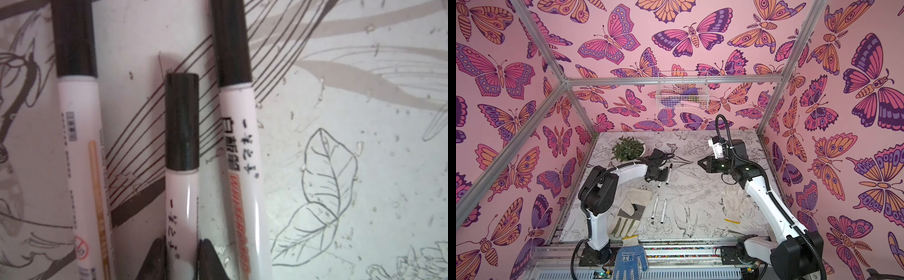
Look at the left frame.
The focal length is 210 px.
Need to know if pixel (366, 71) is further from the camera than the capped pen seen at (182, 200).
yes

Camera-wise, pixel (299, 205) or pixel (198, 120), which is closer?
Pixel (198, 120) is nearer the lens.

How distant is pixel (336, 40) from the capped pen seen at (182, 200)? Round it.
About 9 centimetres apart.

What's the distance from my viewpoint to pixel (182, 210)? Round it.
Estimated at 8 centimetres.

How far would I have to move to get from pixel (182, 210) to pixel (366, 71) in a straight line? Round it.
About 10 centimetres, straight-line.

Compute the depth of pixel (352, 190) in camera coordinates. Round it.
Estimated at 12 centimetres.

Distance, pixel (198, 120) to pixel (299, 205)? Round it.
About 6 centimetres, straight-line.

